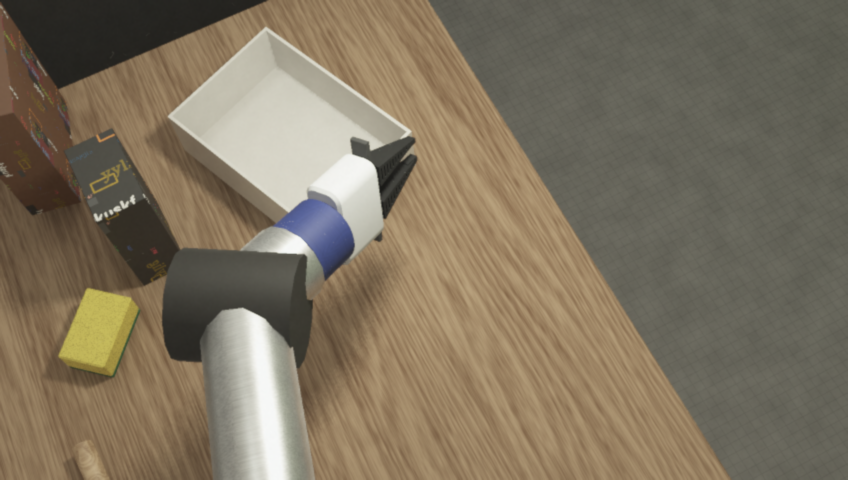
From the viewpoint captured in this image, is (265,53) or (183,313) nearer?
(183,313)

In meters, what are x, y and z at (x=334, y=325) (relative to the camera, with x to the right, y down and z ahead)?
(-0.107, 0.102, 1.245)

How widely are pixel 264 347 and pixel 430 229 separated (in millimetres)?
483

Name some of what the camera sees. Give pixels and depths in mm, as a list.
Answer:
- sponge (99, 333): 1216 mm
- box (123, 205): 1130 mm

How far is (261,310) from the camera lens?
86.2 centimetres

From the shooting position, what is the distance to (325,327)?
1245 millimetres

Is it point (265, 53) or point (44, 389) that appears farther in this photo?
point (265, 53)

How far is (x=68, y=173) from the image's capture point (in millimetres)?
1314

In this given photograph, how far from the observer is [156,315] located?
4.147 feet

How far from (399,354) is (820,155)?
134.3 centimetres

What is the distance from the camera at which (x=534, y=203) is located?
1.30m

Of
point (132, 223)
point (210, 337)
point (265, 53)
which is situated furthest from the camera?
point (265, 53)

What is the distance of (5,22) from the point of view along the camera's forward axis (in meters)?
1.22

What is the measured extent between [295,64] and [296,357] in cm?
57.0

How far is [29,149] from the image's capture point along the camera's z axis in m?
1.21

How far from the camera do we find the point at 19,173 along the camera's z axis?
1248 millimetres

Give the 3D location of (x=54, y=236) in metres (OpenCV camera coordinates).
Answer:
(-0.466, -0.004, 1.320)

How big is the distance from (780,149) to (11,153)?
5.226 feet
